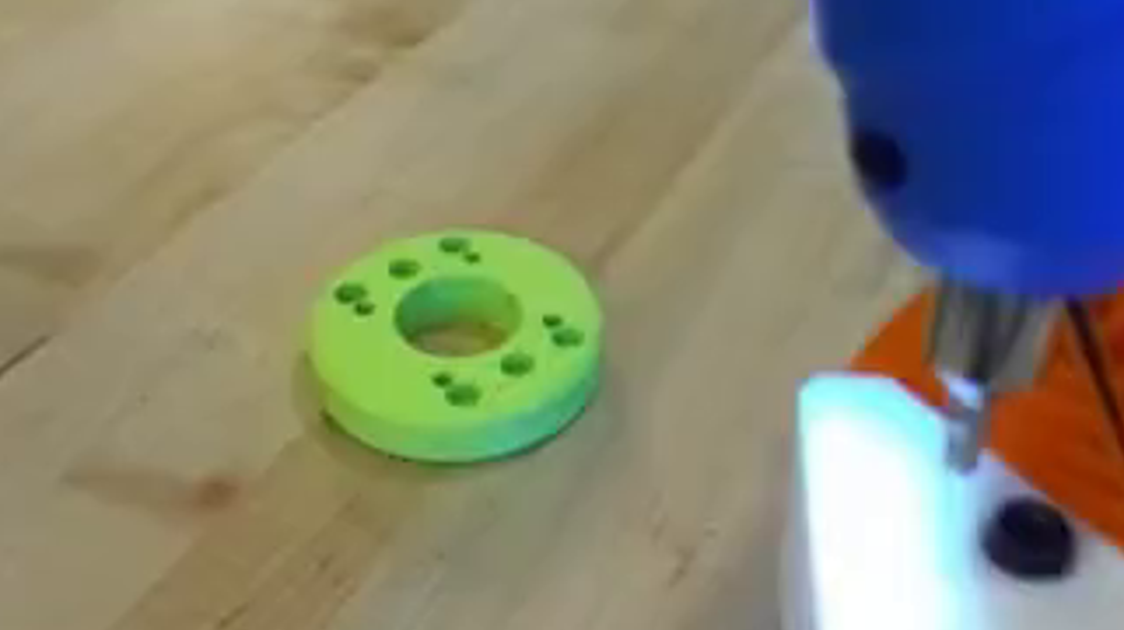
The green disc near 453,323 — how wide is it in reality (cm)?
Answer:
8.4
